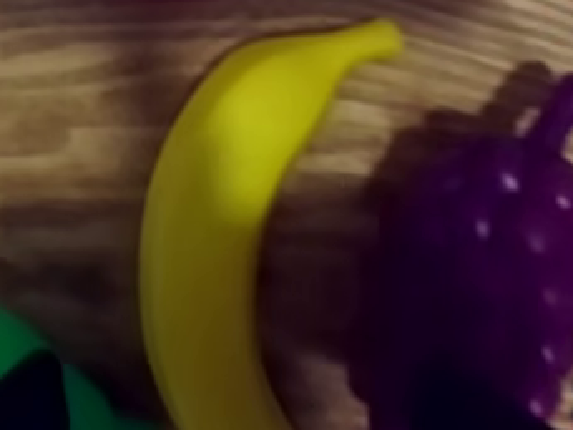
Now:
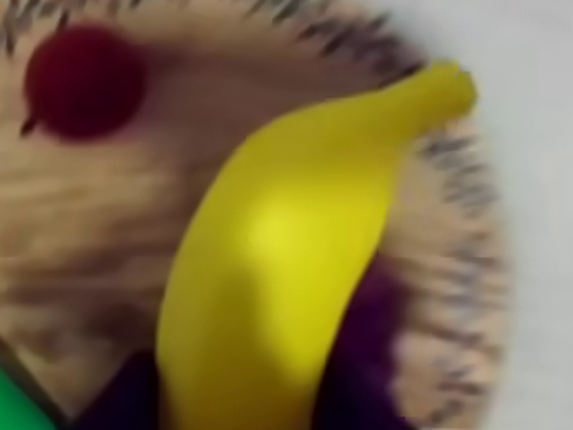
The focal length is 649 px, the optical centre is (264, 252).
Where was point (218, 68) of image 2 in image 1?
out of view
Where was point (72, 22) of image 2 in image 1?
out of view
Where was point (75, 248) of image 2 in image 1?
[127, 144]
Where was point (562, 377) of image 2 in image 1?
out of view
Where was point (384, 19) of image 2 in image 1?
out of view
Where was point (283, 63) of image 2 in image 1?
out of view
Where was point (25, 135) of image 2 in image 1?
out of view
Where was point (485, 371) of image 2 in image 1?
out of view
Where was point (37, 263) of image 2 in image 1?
[71, 166]
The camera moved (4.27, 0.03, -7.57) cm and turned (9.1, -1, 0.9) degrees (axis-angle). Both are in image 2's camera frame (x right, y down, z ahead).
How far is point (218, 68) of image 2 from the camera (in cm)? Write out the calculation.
In image 1: out of view, so can't triangulate
Depth ≈ 25.8 cm
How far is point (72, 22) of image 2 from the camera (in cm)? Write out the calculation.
In image 1: out of view, so can't triangulate
Depth ≈ 25.4 cm
